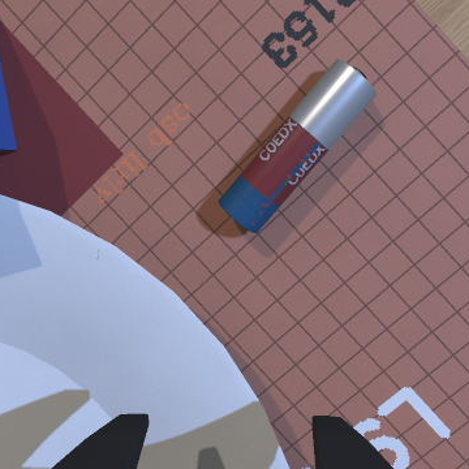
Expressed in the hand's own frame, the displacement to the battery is 2 cm to the right, 5 cm up and 4 cm forward.
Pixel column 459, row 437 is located 8 cm from the end effector's fingertips.
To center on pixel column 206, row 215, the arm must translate left.
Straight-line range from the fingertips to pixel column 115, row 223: 7 cm.
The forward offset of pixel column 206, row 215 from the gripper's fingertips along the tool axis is 5 cm.
